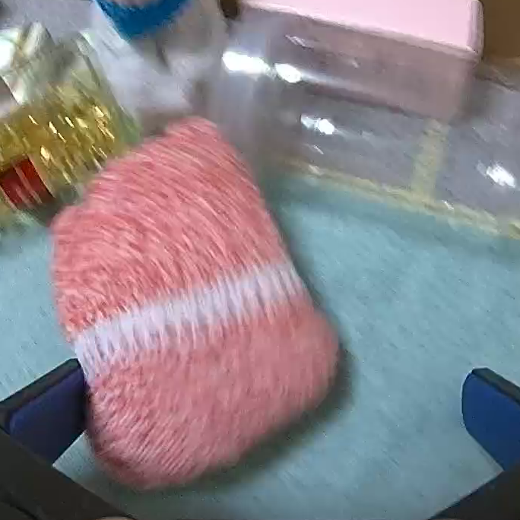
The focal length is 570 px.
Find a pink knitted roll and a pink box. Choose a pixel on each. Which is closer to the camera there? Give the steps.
Pink knitted roll: pixel (189, 318), depth: about 13.1 cm
Pink box: pixel (367, 37), depth: about 17.5 cm
Depths: 13.1 < 17.5
Answer: pink knitted roll
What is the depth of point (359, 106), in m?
0.20
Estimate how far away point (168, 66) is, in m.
0.15
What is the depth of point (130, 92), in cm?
15.2
